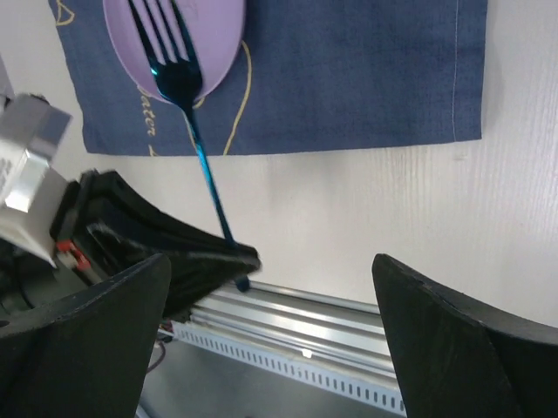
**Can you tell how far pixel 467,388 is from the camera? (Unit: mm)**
77 millimeters

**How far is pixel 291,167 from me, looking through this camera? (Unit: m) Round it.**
0.39 meters

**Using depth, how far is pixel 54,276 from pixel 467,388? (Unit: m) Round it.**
0.20 meters

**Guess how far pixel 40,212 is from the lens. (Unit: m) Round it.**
0.18 meters

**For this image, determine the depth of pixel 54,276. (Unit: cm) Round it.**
19 centimeters

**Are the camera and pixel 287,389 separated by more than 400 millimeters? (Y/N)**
Y

